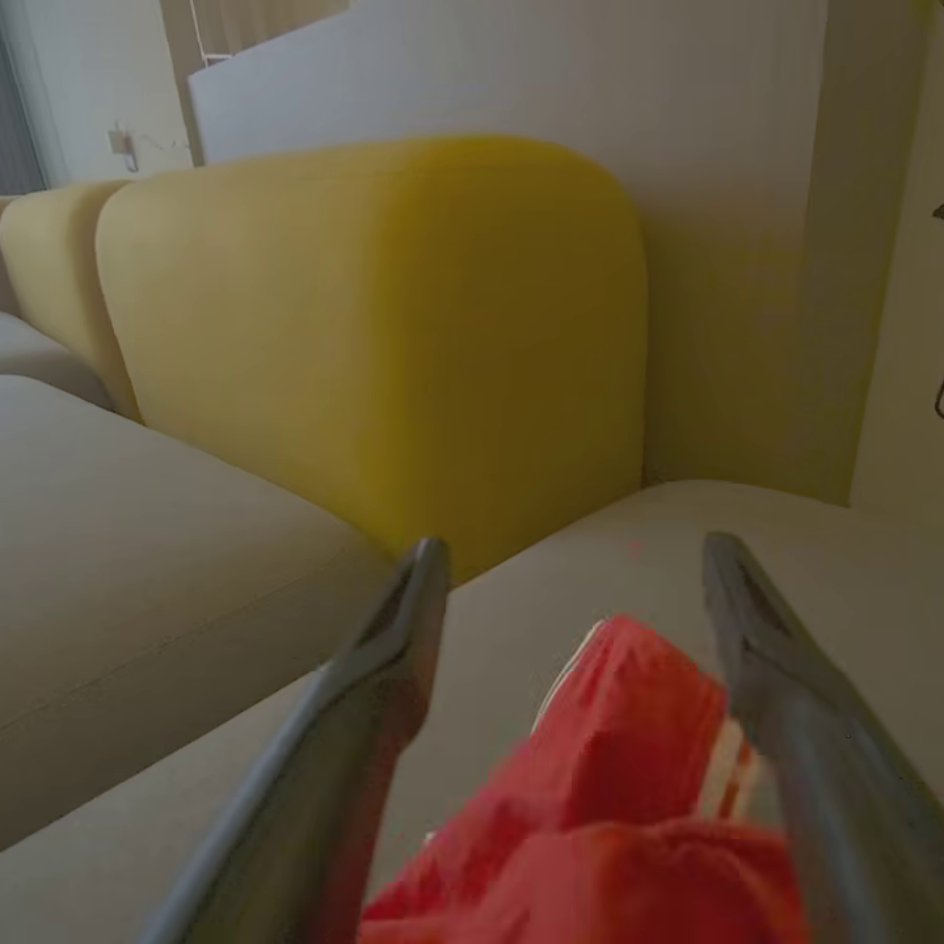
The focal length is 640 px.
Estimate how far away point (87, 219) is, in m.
1.21
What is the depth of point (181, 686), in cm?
49.7
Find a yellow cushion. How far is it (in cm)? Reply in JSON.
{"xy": [376, 296], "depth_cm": 55.7}
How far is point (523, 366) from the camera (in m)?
0.61
